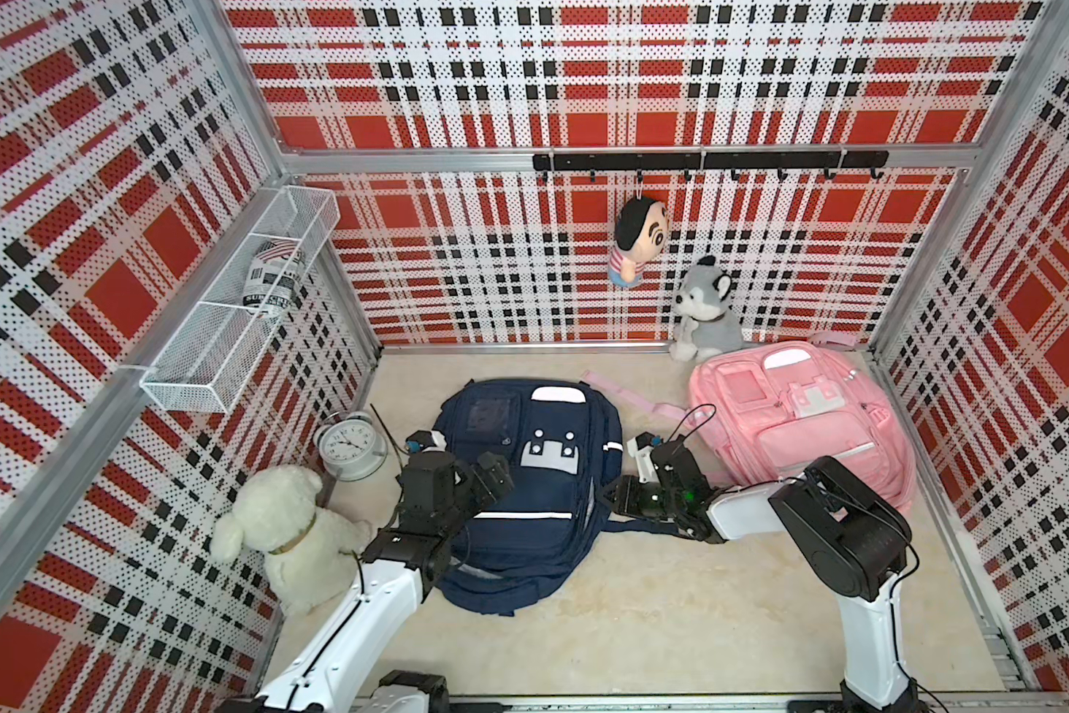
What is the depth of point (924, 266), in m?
1.075
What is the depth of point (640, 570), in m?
0.904
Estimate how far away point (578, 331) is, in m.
1.281
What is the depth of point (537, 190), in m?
0.986
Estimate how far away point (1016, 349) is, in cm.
86.8
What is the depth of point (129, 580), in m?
0.635
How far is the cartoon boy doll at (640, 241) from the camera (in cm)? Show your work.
Actual span ~ 15.5 cm
Edges: (634, 285), (645, 197)
Span in pixels = sqrt((645 - 634)**2 + (285 - 197)**2) = 89 px
Focal length ~ 530 px
Distance from the camera = focal length * actual span / span in pixels = 530 * 15.5 / 89 = 92.3 cm
